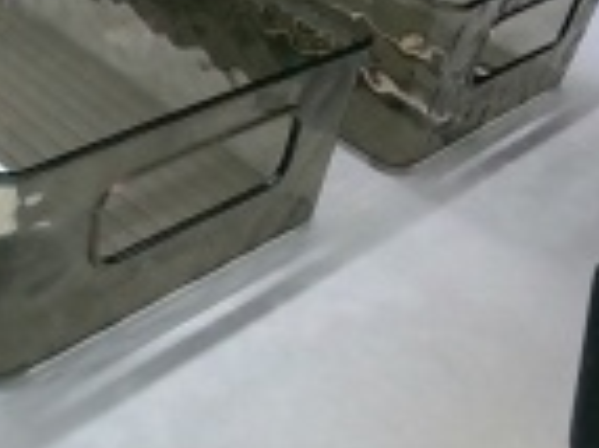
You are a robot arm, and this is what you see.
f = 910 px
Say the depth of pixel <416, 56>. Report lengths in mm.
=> 357mm.
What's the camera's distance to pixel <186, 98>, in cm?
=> 37.8cm.
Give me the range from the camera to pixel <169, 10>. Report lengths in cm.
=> 36.6cm.
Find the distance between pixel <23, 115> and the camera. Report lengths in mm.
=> 361mm.
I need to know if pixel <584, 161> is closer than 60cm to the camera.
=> Yes.
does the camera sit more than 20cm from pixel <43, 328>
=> Yes.
